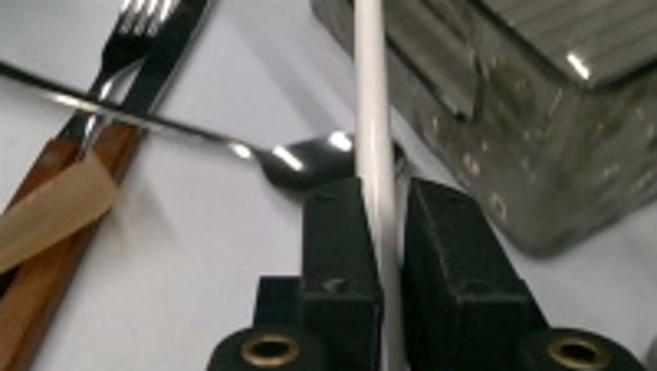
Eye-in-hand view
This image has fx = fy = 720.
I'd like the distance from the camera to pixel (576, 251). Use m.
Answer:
0.224
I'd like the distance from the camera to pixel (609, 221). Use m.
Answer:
0.226
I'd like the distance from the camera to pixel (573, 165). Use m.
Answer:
0.185
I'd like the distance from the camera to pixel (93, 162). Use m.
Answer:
0.220
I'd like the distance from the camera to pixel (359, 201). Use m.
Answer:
0.094
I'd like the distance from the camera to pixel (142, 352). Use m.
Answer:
0.213
